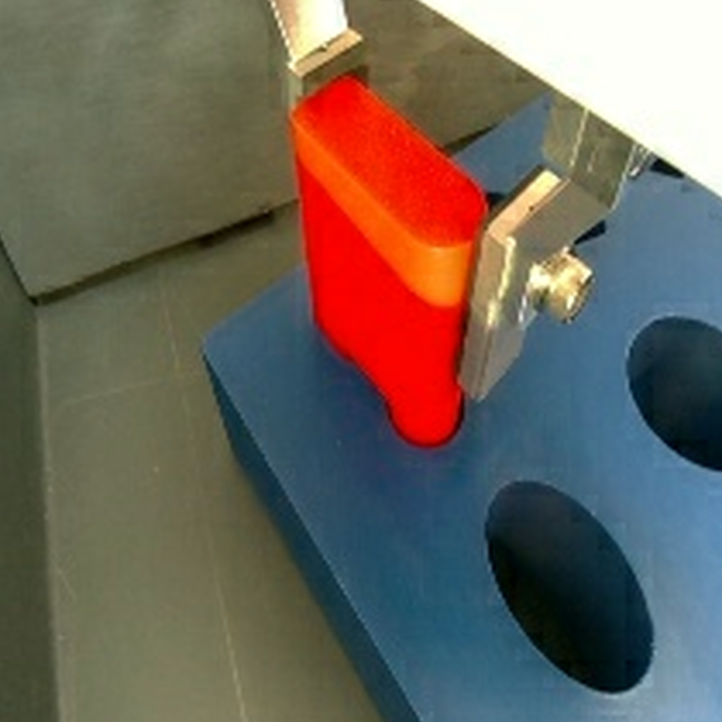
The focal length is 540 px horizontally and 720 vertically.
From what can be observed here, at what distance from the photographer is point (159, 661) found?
0.169 m

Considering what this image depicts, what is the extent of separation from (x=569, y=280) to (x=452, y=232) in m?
0.024

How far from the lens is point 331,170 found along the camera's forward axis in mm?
125

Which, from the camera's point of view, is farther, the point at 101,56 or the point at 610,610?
the point at 101,56

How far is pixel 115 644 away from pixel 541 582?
0.453ft

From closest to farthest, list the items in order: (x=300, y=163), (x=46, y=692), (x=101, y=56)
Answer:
(x=300, y=163), (x=46, y=692), (x=101, y=56)

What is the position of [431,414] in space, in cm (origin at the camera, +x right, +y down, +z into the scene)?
(1.8, 1.0, 13.9)

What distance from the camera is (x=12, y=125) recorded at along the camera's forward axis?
0.761 ft

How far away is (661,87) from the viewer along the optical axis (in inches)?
2.69

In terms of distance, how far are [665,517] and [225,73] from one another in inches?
8.88

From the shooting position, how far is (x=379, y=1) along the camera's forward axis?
0.270 meters

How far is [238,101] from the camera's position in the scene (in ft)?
0.842

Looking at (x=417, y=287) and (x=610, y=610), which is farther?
(x=610, y=610)

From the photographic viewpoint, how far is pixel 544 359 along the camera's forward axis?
16.2 cm

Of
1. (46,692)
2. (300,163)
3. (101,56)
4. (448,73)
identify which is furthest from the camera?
(448,73)

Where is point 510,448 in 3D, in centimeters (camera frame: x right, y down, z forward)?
(4.1, 1.8, 14.7)

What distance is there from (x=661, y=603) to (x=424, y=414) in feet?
0.215

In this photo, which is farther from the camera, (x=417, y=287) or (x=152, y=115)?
(x=152, y=115)

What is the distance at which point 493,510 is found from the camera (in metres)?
0.145

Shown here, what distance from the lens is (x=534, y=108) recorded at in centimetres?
22.5

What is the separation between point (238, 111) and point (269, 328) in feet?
0.396

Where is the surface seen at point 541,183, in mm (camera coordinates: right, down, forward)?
(35, -26, 104)

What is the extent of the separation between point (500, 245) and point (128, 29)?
210 mm
